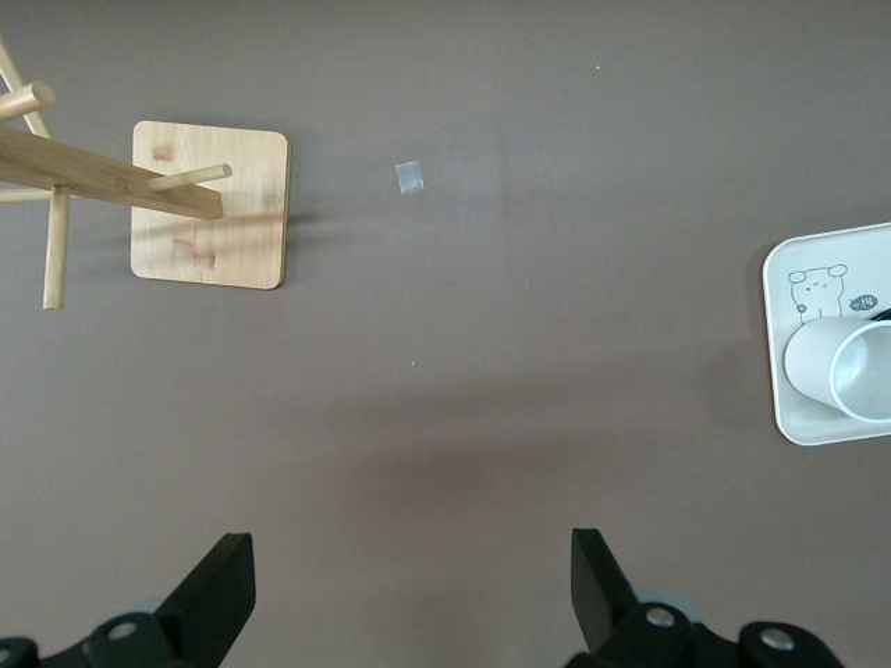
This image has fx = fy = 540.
Query: can u tell if the small pale scrap is left or right of gripper
Use a full sentence.
Result: The small pale scrap is positioned to the gripper's left.
Query: Give the vertical distance between the gripper's pointing direction and the small pale scrap in the hand-mounted camera view. Measure in millimeters. Use a full sentence.
Result: In the eye-in-hand camera, the up/down gap between the gripper's aim and the small pale scrap is 194 millimeters up.
Query: How far forward of the tool tip is the small pale scrap, along the tool axis in millimeters? Use a full sentence.
Result: In the pointing direction, the distance still to close between the jaws and the small pale scrap is 404 millimeters.
